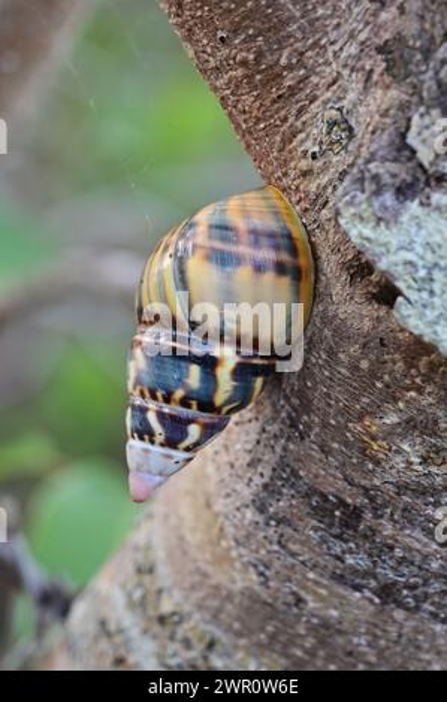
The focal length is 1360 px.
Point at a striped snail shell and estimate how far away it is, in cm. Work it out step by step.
Pixel: (211, 362)
Opposite edges: (133, 496), (271, 188)
Apparent span = √((271 − 133)² + (496 − 188)²) = 338 px
Physical span ≈ 4.8 cm
Distance = focal length × physical span / apparent span = 1360 × 4.8 / 338 = 19.3 cm
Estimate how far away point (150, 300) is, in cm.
20.0
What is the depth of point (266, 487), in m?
0.198
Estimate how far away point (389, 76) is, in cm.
16.1
